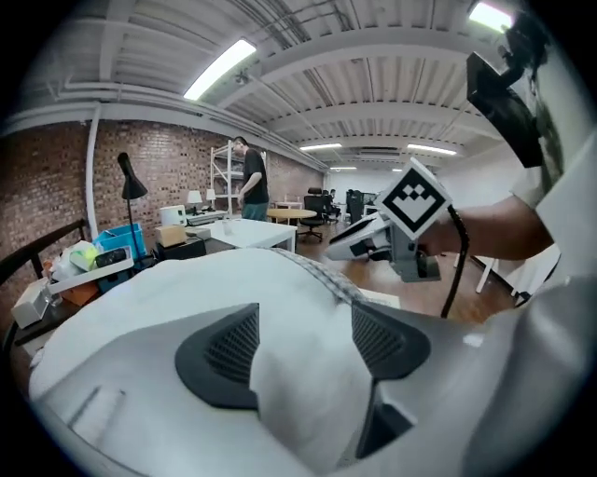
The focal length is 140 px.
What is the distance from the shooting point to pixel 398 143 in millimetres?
3119

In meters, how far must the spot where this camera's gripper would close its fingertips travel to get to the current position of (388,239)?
0.129

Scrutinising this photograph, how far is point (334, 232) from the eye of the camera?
4.101 m

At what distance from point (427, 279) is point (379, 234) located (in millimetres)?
104

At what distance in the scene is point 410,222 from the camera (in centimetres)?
13.3

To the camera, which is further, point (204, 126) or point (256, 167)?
point (204, 126)

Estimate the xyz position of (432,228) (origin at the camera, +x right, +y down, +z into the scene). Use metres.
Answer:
(0.163, -0.009, 0.141)

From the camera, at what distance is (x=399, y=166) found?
15.257 feet

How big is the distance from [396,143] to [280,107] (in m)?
3.250

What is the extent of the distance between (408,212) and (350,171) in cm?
634.3

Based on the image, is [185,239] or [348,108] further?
[348,108]

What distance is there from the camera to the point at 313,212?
2.296 metres

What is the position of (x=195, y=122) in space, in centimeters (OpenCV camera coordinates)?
(-201.1, -213.4, 183.1)

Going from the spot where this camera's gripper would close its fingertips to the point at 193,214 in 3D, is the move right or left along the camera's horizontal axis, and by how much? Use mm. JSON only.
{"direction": "left", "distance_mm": 1589}

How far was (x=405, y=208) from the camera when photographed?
0.437ft

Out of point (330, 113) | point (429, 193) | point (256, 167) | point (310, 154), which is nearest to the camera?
point (429, 193)

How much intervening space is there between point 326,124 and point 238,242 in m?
3.895

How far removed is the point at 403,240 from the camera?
149 mm

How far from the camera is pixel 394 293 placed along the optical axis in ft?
5.115

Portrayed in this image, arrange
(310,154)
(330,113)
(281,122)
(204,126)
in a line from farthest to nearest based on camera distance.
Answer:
(310,154) > (281,122) > (330,113) > (204,126)

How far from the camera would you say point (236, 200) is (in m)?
3.157

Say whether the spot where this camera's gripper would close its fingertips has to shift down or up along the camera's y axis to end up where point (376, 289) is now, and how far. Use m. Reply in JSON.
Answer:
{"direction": "down", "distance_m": 0.644}

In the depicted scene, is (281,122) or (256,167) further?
(281,122)

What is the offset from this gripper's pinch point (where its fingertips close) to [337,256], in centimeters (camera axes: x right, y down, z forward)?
(4.7, -2.0, 11.1)

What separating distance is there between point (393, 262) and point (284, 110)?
3738mm

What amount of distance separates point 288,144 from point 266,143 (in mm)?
681

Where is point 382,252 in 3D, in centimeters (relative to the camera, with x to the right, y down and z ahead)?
(11.6, 2.5, 18.7)
